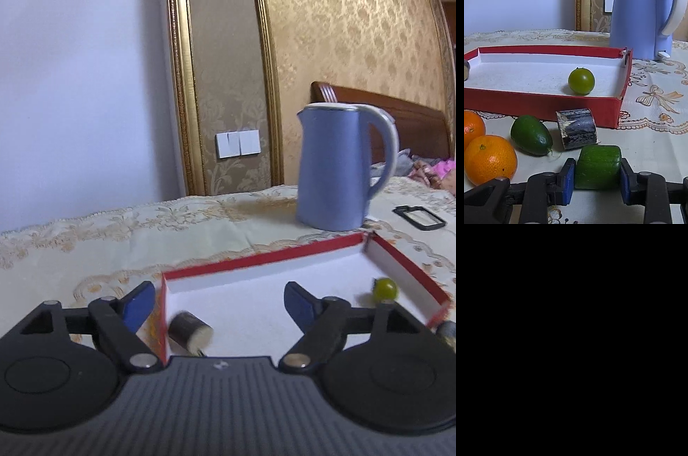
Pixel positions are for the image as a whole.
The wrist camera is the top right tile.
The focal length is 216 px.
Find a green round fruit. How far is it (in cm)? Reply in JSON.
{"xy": [581, 81], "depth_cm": 26.9}
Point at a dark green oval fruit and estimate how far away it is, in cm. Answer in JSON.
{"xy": [531, 135], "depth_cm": 17.6}
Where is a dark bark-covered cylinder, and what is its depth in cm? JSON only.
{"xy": [577, 128], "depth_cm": 17.9}
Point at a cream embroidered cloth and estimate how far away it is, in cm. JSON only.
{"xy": [684, 151], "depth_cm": 19.2}
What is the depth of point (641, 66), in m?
0.400
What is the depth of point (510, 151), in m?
0.151
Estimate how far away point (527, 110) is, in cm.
22.7
